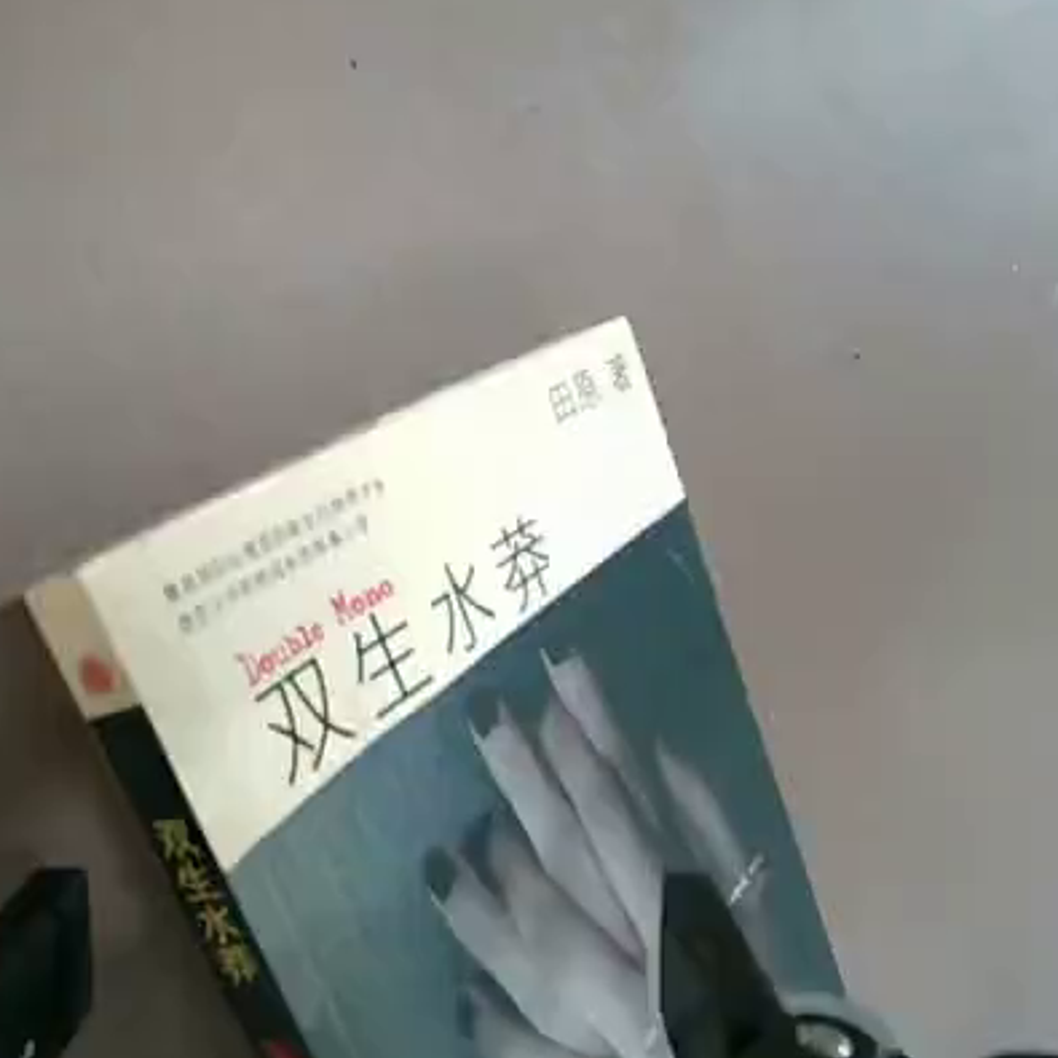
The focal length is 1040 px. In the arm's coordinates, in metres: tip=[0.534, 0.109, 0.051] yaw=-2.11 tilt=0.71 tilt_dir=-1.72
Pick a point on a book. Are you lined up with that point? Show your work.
Book: at (411, 695)
Where the gripper would land, going straight down: (331, 879)
Offset right in the picture: about 0.021 m
Offset up in the picture: about 0.029 m
Picture right, in the arm's axes = (cos(yaw), sin(yaw)) = (cos(-2.11), sin(-2.11)) = (-0.513, -0.858)
Picture up, in the arm's axes = (-sin(yaw), cos(yaw)) = (0.858, -0.513)
Move = offset right * picture right + offset up * picture up = 0.021 * (-0.513, -0.858) + 0.029 * (0.858, -0.513) = (0.014, -0.033) m
New position = tip + move = (0.534, 0.109) + (0.014, -0.033) = (0.548, 0.076) m
Length of the move = sqrt(0.014^2 + (-0.033)^2) = 0.036 m
Lined up (within 0.02 m)? 0.036 >= 0.02, so no
